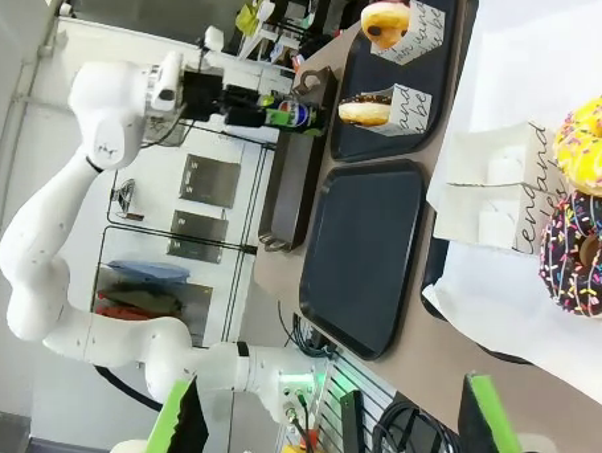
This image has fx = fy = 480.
depth to the spot at [577, 380]	28 centimeters
sensor-to-spot at [253, 417] distance	369 centimeters
camera range to the spot at [469, 233]	39 centimeters
more remote of the spot at [48, 154] and the spot at [508, 44]	the spot at [48, 154]
